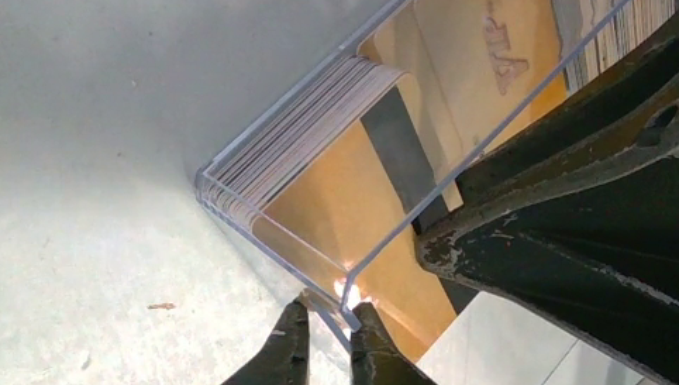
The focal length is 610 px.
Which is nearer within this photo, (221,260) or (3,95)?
(3,95)

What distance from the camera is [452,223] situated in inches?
6.44

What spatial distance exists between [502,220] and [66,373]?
11.5 centimetres

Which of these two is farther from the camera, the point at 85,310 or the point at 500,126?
the point at 500,126

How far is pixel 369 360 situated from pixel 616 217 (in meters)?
0.069

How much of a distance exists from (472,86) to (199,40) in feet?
0.302

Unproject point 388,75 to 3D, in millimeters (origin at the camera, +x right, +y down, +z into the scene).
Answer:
(12, -28, 150)

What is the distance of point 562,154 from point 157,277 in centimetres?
10.3

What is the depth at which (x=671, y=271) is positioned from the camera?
133 millimetres

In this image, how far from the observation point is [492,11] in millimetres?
191

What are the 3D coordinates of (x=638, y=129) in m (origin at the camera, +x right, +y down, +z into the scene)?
(0.058, -0.012, 0.118)

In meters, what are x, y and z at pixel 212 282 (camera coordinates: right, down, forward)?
(-0.035, 0.025, 0.165)

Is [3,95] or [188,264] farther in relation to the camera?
[188,264]

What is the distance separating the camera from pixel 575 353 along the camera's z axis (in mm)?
342

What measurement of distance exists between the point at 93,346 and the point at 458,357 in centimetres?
16.3

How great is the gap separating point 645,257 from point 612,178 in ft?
0.082

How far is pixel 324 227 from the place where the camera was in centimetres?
14.3

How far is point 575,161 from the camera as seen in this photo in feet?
0.435

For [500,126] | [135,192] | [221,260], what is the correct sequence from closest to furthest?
[135,192], [221,260], [500,126]

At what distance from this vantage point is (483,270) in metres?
0.165

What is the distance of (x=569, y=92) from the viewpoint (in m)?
0.229

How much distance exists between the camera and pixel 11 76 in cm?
12.0

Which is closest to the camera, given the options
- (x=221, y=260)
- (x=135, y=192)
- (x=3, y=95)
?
(x=3, y=95)
